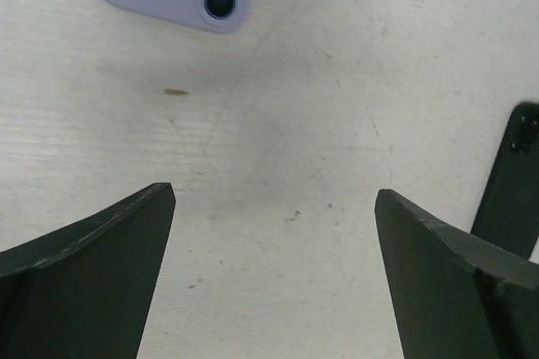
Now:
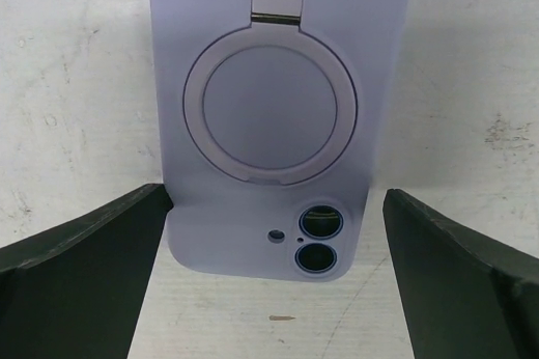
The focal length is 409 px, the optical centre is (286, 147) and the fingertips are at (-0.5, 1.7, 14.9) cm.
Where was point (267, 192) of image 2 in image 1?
out of view
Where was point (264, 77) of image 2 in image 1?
out of view
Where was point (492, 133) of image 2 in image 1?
out of view
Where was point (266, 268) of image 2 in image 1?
[177, 8]
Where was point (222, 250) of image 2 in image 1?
out of view
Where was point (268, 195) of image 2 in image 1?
out of view
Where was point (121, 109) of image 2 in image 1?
out of view
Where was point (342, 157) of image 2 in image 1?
out of view
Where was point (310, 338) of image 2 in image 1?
[199, 118]
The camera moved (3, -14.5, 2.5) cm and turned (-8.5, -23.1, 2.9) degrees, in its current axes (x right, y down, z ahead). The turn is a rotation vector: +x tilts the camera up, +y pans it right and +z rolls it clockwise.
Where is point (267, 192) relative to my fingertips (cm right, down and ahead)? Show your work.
Match in image 1: out of view, so can't triangulate
Depth by eye: about 14.9 cm
Right of the camera = (x - centre x) * depth / focal length = (267 - 286) * 14.9 / 409 = -0.7 cm
Down from the camera = (y - centre y) * depth / focal length = (192 - 147) * 14.9 / 409 = 1.6 cm
From the fingertips = (right, down, depth) - fingertips = (-0.7, 1.6, 14.9) - (-0.5, 1.7, 14.9) = (-0.2, -0.1, 0.0) cm
Between the fingers? yes
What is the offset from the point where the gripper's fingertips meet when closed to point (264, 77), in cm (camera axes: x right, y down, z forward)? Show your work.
Match in image 1: out of view, so can't triangulate
Depth by eye: about 13.2 cm
Right of the camera = (x - centre x) * depth / focal length = (264 - 286) * 13.2 / 409 = -0.7 cm
Down from the camera = (y - centre y) * depth / focal length = (77 - 147) * 13.2 / 409 = -2.3 cm
From the fingertips = (right, down, depth) - fingertips = (-0.7, -2.3, 13.2) - (-0.5, 1.7, 14.9) = (-0.2, -4.0, -1.7) cm
Between the fingers? no
